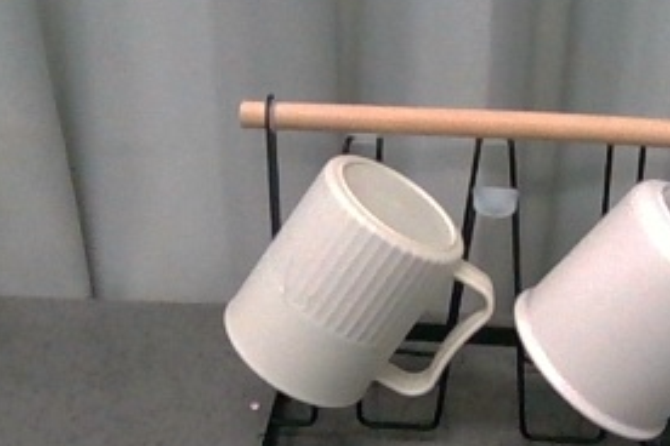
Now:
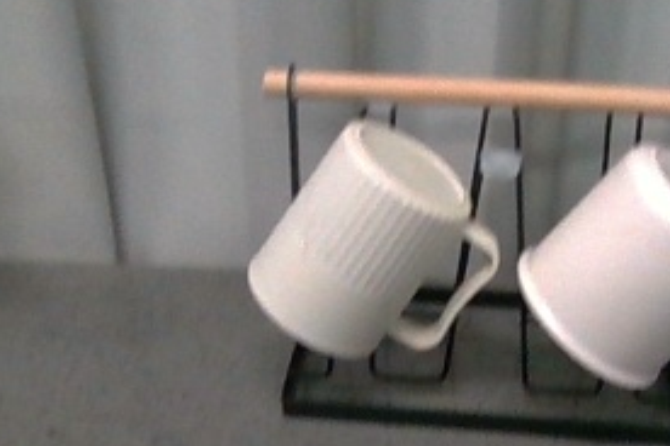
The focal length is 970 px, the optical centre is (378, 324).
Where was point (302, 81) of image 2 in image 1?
[281, 111]
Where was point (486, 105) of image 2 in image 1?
[479, 136]
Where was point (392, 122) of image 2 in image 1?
[377, 154]
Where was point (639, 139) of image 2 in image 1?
[643, 169]
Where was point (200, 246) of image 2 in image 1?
[178, 278]
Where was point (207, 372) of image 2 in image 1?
[184, 418]
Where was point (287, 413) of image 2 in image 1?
out of view
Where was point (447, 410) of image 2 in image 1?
out of view
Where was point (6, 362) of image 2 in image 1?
out of view
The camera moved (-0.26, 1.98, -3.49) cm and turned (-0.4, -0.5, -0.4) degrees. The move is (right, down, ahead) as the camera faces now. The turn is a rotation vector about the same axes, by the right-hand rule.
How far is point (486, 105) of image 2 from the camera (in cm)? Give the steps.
Match in image 1: (479, 136)
Lens distortion: small
Corrected for the turn = (479, 136) rotated by (0.4, 0.5, 0.4) degrees = (489, 130)
Disparity in y = 130 - 105 = 25 px
Pixels from centre = 130 - 324 = -194 px
Depth = (focal length * move down - pixels from centre * move ahead) / disparity = (970 * 1.98 - (-194) * (-3.49)) / 25 = (1920.6 - 677.06) / 25 = 1243.54 / 25 = 49.7 cm
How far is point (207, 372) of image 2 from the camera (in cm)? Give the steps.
Match in image 1: (184, 418)
Lens distortion: small
Corrected for the turn = (184, 418) rotated by (0.4, 0.5, 0.4) degrees = (192, 410)
Disparity in y = 410 - 372 = 38 px
Pixels from centre = 410 - 324 = 86 px
Depth = (focal length * move down - pixels from centre * move ahead) / disparity = (970 * 1.98 - 86 * (-3.49)) / 38 = (1920.6 - (-300.14)) / 38 = 2220.74 / 38 = 58.4 cm
